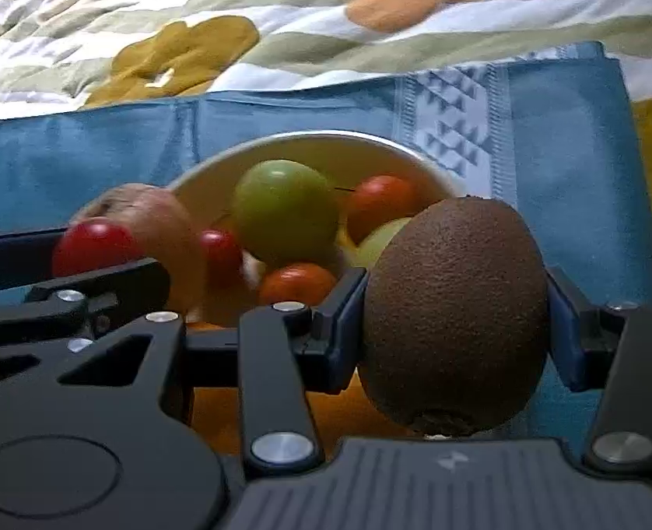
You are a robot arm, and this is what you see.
closer to camera: the surface at column 84, row 68 or the surface at column 614, row 419?
surface at column 614, row 419
distance from camera to the surface at column 292, row 80, in mm? Just the number.
683
Can you estimate how far the surface at column 84, row 68 is from the surface at column 194, row 97, in mm? Just the number.
562
What's the depth of the surface at column 639, row 180 in this frame, in mm? Just the number.
260
